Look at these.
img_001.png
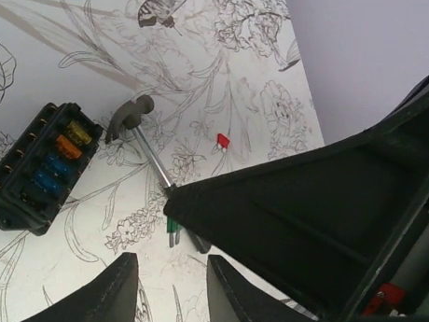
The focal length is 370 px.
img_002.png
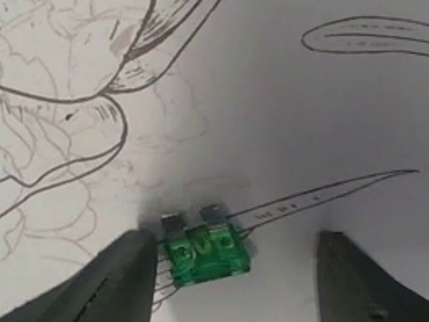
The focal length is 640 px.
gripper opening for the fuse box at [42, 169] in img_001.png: 5.0 cm.
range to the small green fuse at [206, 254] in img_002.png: 14.9 cm.
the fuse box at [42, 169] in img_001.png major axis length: 10.4 cm.
